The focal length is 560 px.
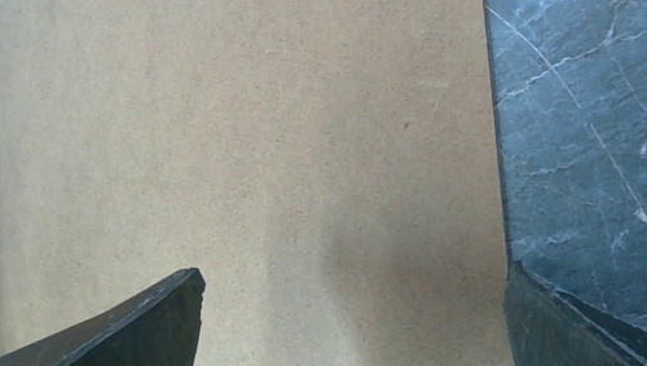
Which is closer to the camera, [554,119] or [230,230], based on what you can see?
[554,119]

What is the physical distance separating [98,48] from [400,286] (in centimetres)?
18.2

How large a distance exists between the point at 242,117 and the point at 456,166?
86 mm

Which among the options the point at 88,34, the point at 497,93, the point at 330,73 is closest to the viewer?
the point at 497,93

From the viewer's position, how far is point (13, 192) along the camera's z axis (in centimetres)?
29.1

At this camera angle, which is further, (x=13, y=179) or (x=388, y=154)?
(x=13, y=179)

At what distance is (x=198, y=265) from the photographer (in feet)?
0.705

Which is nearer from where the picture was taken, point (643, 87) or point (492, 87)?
point (643, 87)

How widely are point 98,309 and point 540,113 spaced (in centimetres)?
19.6

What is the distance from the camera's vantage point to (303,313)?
185mm

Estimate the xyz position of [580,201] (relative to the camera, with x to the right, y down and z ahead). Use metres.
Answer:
(0.067, 0.005, 0.142)

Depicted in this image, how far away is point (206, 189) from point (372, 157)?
7.2 cm

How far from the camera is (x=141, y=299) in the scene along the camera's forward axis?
0.391 feet

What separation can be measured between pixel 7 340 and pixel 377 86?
0.742ft

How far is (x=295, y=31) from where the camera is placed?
0.658ft

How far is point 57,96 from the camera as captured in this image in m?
0.277

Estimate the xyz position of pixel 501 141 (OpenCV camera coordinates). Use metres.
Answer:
(0.050, -0.012, 0.155)

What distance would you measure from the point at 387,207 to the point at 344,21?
0.212 ft

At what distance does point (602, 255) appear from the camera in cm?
13.7

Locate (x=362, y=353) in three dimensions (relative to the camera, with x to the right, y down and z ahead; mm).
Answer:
(12, 53, 171)

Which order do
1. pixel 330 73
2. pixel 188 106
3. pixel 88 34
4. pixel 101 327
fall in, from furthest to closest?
pixel 88 34
pixel 188 106
pixel 330 73
pixel 101 327

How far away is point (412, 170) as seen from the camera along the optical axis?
6.66 inches

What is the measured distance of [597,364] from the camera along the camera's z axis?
8.7cm
